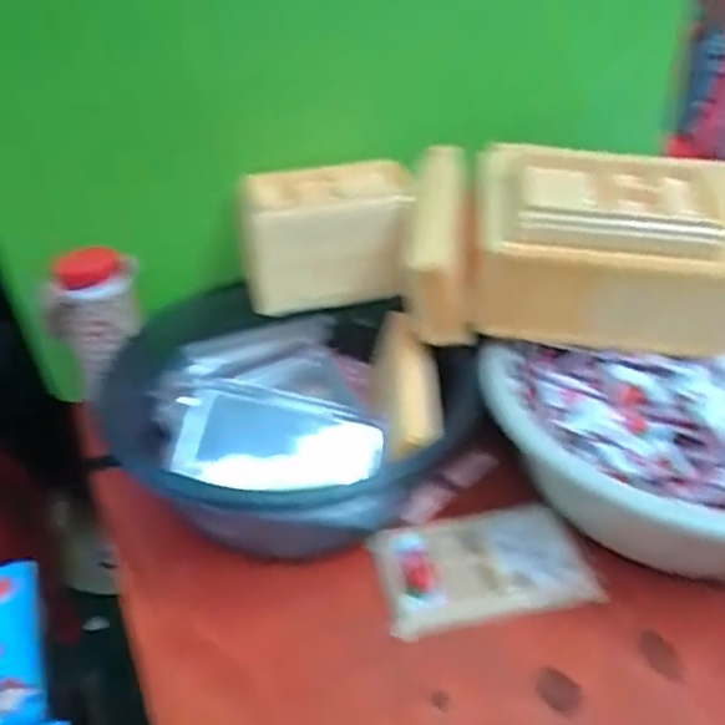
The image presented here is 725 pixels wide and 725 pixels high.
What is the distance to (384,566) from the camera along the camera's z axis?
0.481 m

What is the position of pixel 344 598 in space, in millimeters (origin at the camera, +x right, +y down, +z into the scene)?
(-12, 156, 468)

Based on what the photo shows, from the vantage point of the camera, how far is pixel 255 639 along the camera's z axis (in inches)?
17.74

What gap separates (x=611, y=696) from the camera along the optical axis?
41.2cm

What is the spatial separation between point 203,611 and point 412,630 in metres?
0.139

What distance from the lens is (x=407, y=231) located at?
0.536 meters

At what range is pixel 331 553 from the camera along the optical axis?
0.491 metres

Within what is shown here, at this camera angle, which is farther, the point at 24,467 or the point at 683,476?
the point at 24,467

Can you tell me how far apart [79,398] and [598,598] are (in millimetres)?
450

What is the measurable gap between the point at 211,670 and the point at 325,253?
29.8 cm

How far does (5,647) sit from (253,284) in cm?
37.8

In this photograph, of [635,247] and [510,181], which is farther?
[510,181]

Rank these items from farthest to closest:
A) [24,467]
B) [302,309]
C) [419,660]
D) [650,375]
[24,467], [302,309], [650,375], [419,660]

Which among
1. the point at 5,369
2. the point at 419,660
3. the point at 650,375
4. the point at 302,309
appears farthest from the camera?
the point at 5,369

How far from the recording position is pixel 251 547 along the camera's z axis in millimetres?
484

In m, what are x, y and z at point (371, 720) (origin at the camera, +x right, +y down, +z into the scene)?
(0.005, 0.203, 0.402)

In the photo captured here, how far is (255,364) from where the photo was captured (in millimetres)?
571

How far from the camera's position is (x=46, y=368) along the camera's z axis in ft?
2.015

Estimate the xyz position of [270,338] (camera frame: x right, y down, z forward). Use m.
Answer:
(-0.071, -0.019, 0.548)

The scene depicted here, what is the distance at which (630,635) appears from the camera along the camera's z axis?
0.438 metres

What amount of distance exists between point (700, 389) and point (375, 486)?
0.234 m

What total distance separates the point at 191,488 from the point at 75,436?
630mm

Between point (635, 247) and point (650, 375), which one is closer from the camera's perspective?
point (635, 247)
